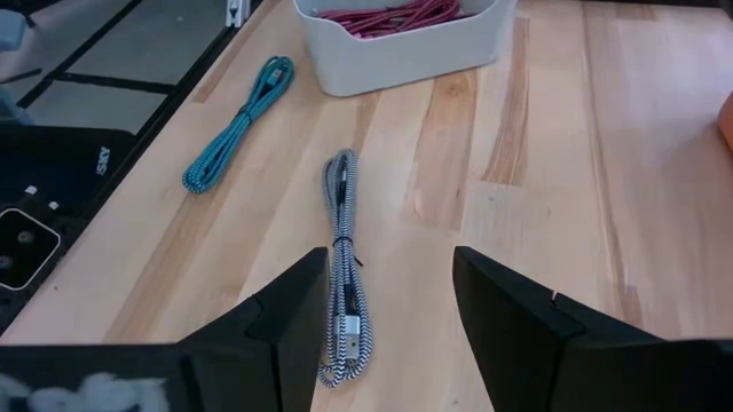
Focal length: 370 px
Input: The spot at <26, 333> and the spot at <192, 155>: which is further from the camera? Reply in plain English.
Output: Probably the spot at <192, 155>.
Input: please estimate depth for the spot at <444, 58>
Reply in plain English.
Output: I'd estimate 0.338 m.
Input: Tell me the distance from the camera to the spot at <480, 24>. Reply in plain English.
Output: It's roughly 0.317 m from the lens.
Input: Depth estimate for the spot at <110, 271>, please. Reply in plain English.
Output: 0.257 m or so.
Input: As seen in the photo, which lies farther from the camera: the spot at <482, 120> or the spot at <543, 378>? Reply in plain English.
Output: It would be the spot at <482, 120>.
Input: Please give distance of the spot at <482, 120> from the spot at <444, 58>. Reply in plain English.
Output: Just about 0.069 m.
